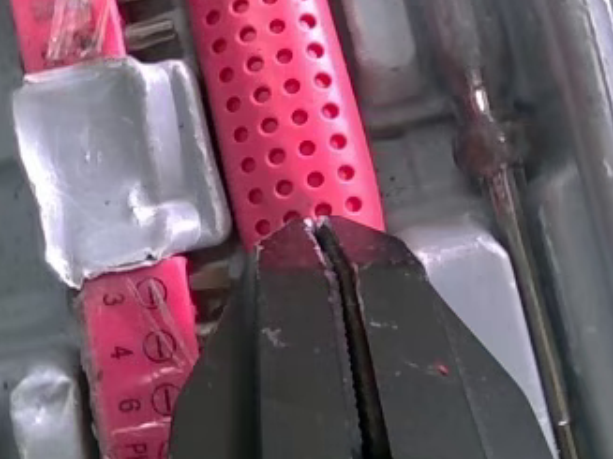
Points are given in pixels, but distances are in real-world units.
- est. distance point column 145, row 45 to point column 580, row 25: 6 centimeters.
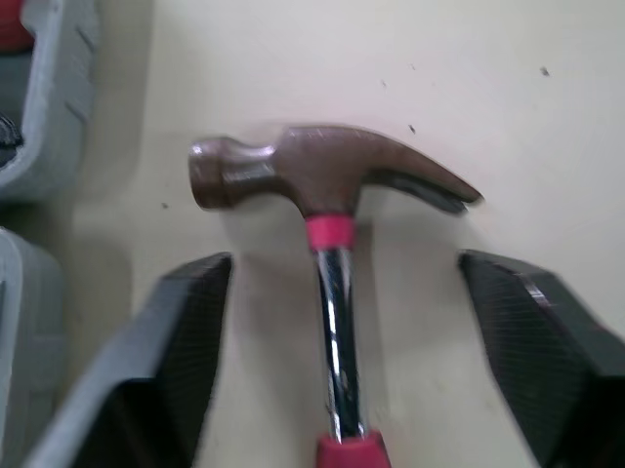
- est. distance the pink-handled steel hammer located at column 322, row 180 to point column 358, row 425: 6 centimeters.
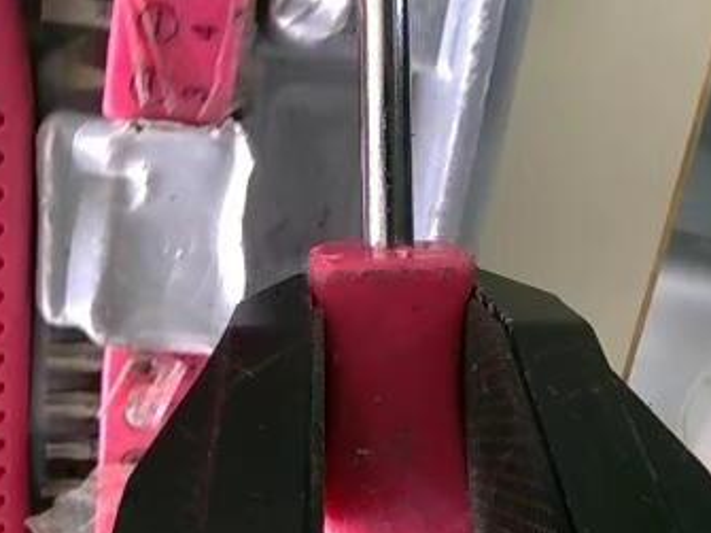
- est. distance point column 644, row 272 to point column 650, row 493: 10 centimeters.
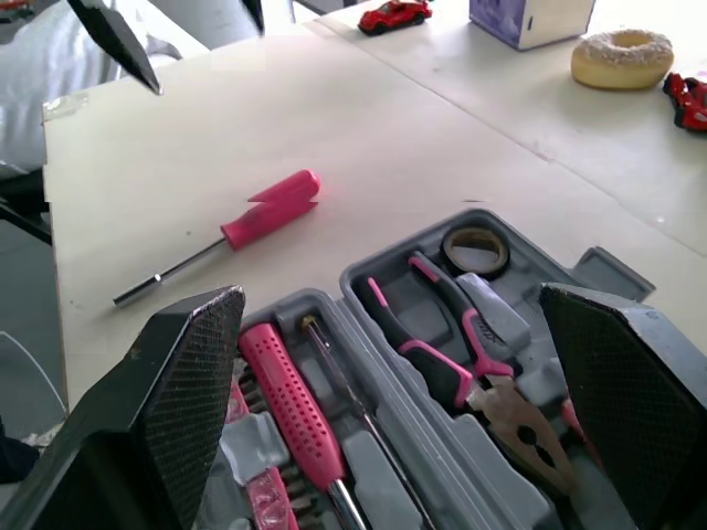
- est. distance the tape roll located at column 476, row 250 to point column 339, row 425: 14 centimeters.
